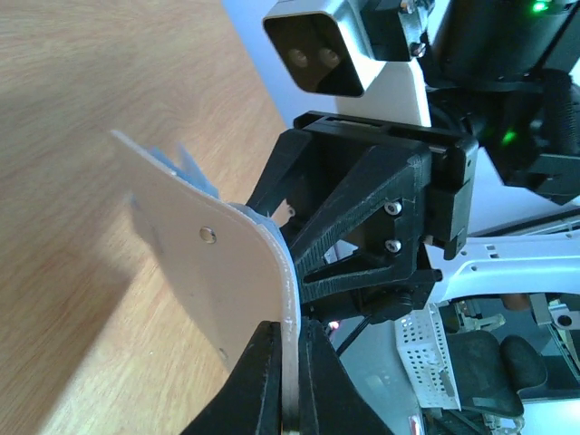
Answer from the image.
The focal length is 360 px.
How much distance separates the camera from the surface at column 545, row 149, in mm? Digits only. 194
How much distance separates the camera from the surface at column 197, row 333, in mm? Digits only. 262
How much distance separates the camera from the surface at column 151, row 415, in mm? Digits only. 208
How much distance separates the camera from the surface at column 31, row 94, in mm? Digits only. 202
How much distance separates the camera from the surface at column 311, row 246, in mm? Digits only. 133
